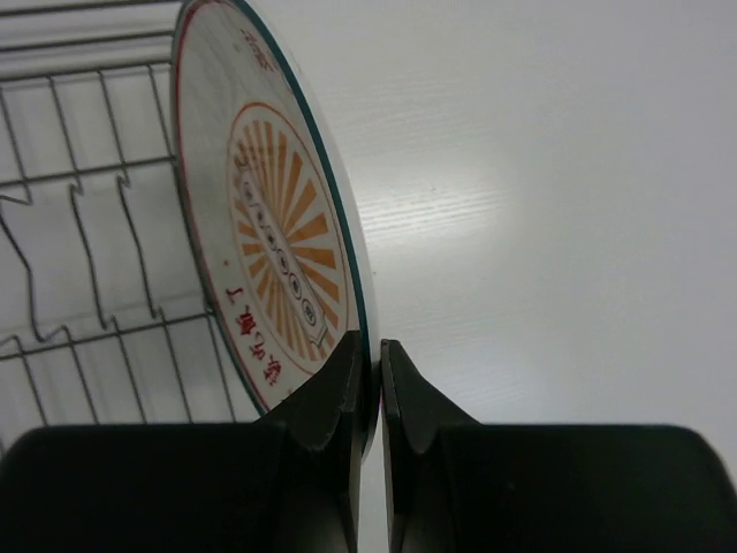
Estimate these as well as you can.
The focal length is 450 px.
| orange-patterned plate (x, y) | (271, 255) |
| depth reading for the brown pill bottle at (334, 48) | no brown pill bottle in this image |
